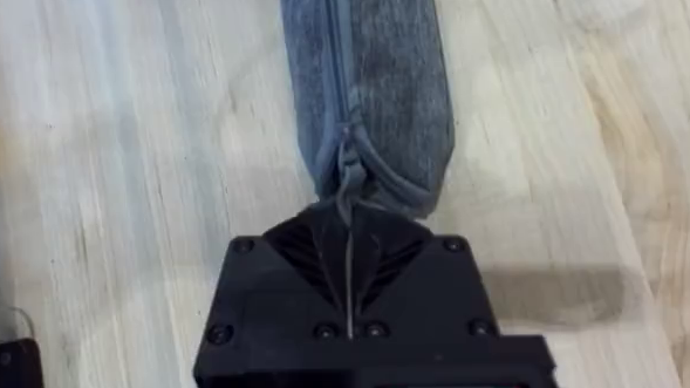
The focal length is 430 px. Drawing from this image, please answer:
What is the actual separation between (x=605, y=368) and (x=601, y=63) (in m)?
0.17

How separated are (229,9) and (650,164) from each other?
27.7 cm

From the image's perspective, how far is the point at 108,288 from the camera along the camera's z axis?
28.7cm

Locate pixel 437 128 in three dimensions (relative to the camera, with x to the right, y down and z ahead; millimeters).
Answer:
(49, -35, 224)

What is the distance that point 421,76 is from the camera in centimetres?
20.5

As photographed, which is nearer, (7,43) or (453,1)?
(453,1)

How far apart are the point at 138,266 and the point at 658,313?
31.1cm

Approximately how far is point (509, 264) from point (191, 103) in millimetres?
225

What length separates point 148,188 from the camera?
28.8 cm

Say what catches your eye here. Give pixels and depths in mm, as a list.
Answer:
- zipper (343, 117): 200 mm

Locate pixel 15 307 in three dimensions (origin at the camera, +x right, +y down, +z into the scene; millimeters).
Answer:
(-227, 78, 298)

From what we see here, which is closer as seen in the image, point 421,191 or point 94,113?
point 421,191

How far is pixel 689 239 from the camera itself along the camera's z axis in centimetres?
23.2

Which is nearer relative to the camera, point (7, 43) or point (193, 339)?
point (193, 339)

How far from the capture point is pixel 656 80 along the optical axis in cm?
24.0

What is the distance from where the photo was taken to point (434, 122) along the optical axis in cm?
22.1

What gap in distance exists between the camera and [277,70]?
279 mm

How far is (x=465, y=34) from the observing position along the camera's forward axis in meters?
0.26
